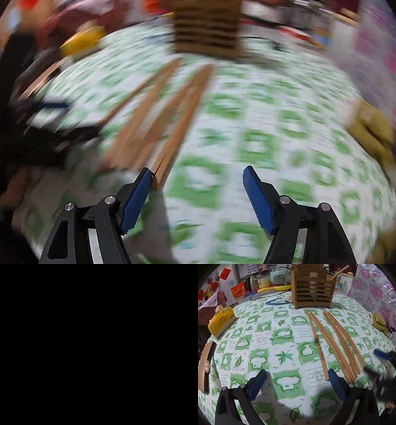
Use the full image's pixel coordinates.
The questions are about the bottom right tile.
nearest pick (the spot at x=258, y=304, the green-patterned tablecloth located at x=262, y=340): green-patterned tablecloth located at x=262, y=340
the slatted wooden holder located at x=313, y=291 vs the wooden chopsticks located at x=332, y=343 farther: slatted wooden holder
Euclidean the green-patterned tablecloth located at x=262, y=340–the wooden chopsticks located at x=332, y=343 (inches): 6
